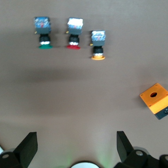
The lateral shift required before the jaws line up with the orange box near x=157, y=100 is 0.225 meters to the right.
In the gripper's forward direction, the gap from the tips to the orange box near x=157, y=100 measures 0.233 meters.
